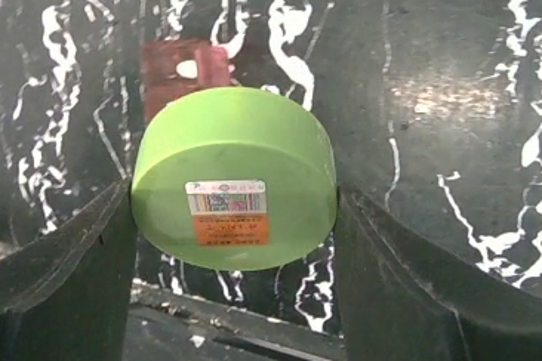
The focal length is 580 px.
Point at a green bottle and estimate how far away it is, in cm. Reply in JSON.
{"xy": [236, 176], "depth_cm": 12.7}
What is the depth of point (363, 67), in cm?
31.2
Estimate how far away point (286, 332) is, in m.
0.392
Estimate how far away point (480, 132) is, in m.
0.296
